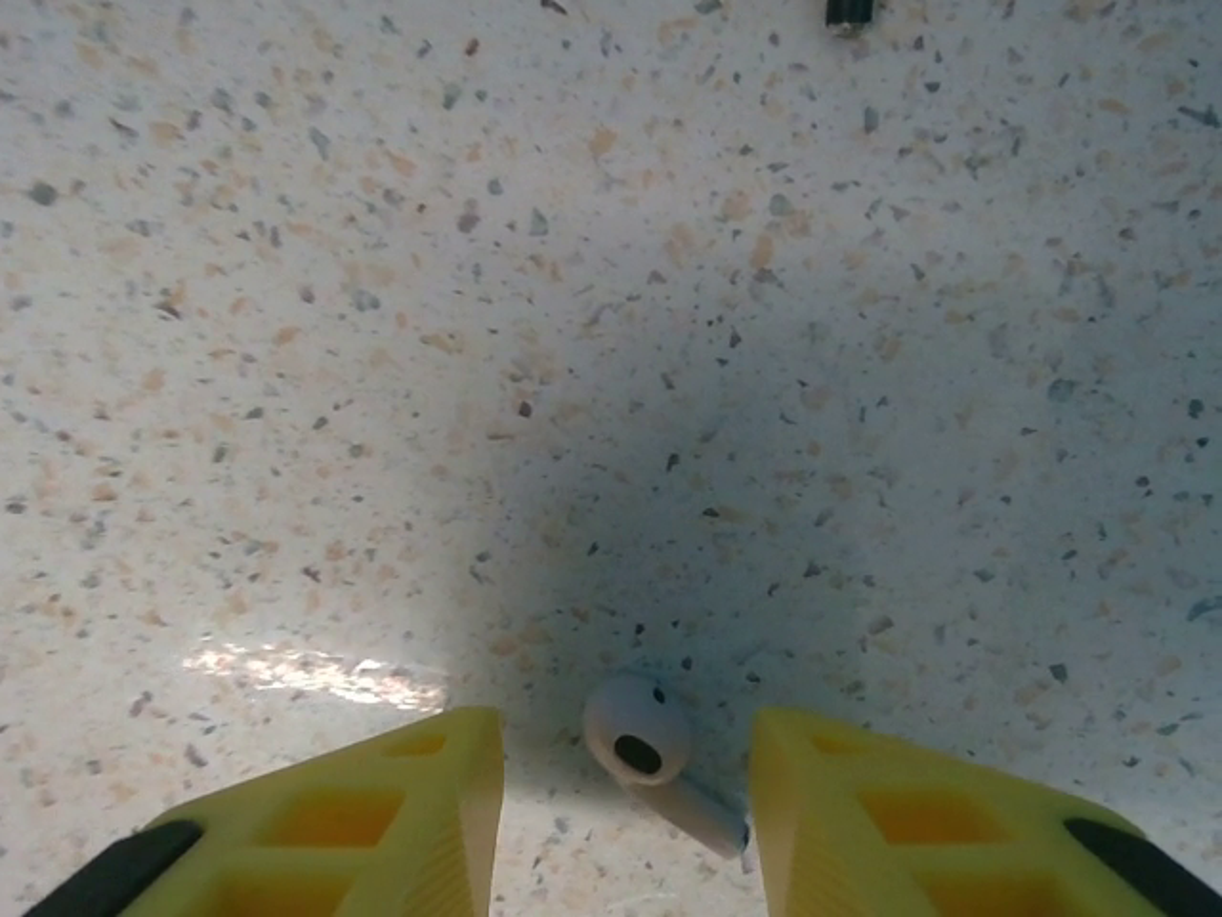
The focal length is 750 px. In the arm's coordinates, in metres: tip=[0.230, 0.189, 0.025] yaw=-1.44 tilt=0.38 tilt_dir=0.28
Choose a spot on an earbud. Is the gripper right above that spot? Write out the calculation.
Earbud: pixel (634, 726)
Spot straight below the gripper: (626, 730)
Offset right in the picture ≈ 0.001 m
Offset up in the picture ≈ 0.000 m
Picture right, in the arm's axes = (cos(yaw), sin(yaw)) = (cos(-1.44), sin(-1.44)) = (0.130, -0.991)
Picture up, in the arm's axes = (-sin(yaw), cos(yaw)) = (0.991, 0.130)
Move = offset right × picture right + offset up × picture up = 0.001 × (0.130, -0.991) + 0.000 × (0.991, 0.130) = (0.000, -0.001) m
Goal = tip + move = (0.230, 0.189) + (0.000, -0.001) = (0.230, 0.188) m
Distance to move = √(0.000² + (-0.001)²) = 0.001 m
Lined up (within 0.02 m)? 0.001 < 0.02, so yes
